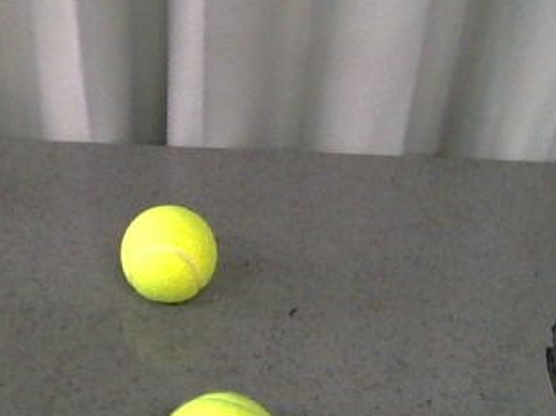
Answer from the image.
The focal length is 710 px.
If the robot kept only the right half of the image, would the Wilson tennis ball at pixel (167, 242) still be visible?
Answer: No.
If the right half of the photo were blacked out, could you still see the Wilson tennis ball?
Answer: Yes.
